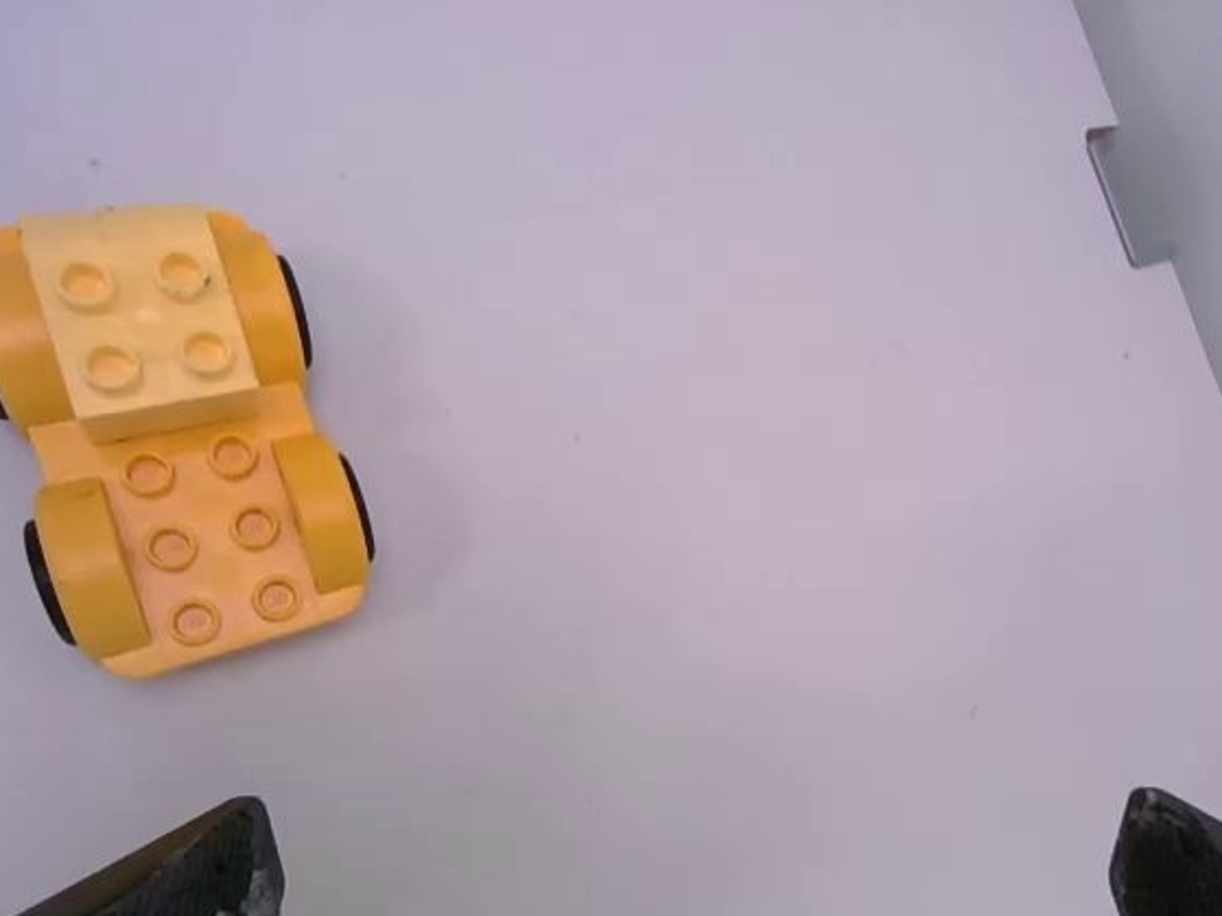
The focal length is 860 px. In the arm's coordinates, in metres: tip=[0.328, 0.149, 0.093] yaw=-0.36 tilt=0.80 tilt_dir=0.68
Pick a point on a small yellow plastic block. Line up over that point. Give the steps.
Small yellow plastic block: at (149, 342)
Spot straight below the gripper: (453, 776)
Offset right in the image ≈ -0.069 m
Offset up in the image ≈ 0.084 m
Image right, in the arm's axes = (cos(yaw), sin(yaw)) = (cos(-0.36), sin(-0.36)) = (0.936, -0.352)
Image up, in the arm's axes = (-sin(yaw), cos(yaw)) = (0.352, 0.936)
Move = offset right · image right + offset up · image up = -0.069 · (0.936, -0.352) + 0.084 · (0.352, 0.936) = (-0.035, 0.103) m
Target = tip + move = (0.328, 0.149) + (-0.035, 0.103) = (0.293, 0.252) m
Length of the move = √((-0.035)² + 0.103²) = 0.109 m
Lined up before the move (within 0.02 m)? 0.109 ≥ 0.02, so no
